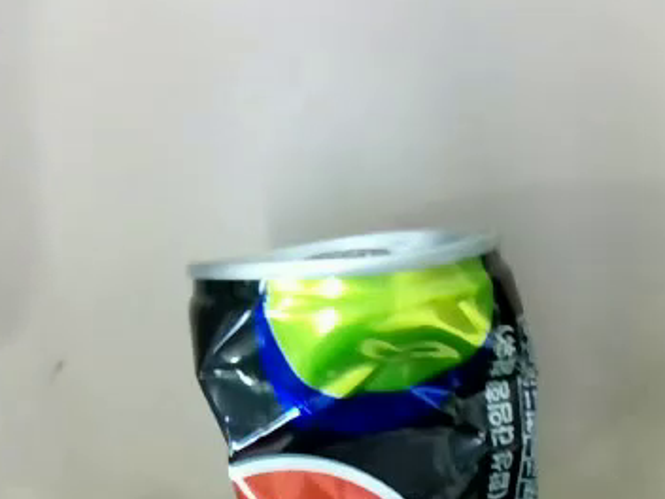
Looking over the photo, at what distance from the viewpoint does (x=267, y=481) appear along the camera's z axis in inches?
3.55

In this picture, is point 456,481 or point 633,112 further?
point 633,112

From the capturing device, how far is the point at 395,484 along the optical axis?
9.0cm

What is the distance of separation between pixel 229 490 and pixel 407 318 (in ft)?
0.34

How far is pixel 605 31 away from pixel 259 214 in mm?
92

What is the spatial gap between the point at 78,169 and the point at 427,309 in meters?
0.11

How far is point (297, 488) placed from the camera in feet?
0.29

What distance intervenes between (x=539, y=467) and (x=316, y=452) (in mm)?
96

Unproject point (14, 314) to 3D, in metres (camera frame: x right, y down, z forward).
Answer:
(-0.083, 0.016, 0.168)

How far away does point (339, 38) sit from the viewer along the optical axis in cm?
15.5

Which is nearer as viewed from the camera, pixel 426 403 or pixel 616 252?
pixel 426 403

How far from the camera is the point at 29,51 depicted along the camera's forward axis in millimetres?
160

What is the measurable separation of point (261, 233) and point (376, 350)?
0.253ft

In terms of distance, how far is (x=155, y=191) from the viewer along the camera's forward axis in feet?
0.53

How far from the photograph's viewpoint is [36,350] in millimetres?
169

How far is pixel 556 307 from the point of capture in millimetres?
158

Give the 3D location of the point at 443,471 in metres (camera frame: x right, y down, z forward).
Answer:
(0.015, 0.030, 0.092)

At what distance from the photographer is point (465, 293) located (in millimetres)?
94

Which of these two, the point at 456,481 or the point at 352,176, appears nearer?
the point at 456,481

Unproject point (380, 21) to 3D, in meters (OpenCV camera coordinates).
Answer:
(0.011, -0.052, 0.154)

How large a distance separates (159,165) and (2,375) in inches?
2.81
